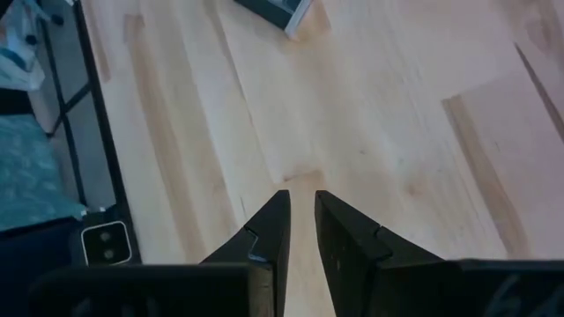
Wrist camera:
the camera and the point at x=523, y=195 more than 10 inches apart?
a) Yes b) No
b)

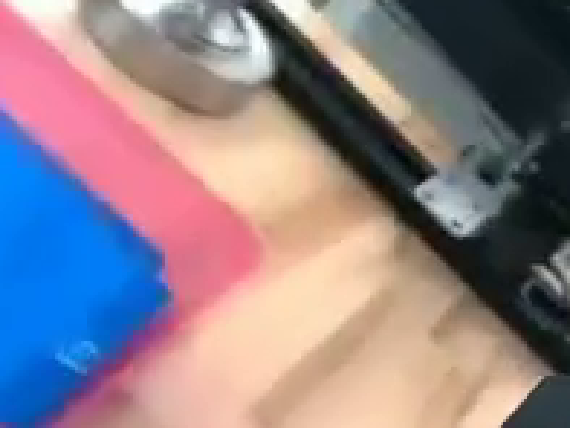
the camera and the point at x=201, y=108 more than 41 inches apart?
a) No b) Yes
a)

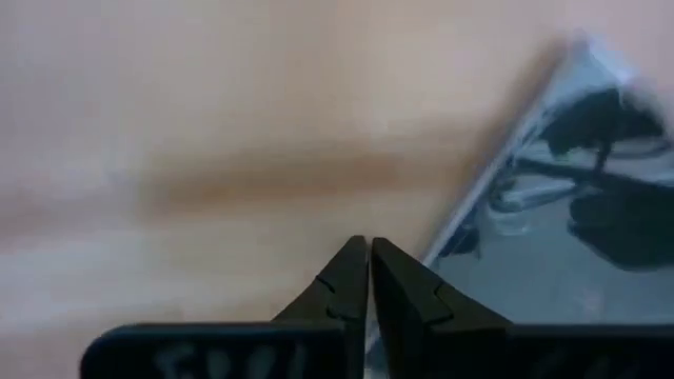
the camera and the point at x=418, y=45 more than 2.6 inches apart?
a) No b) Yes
b)

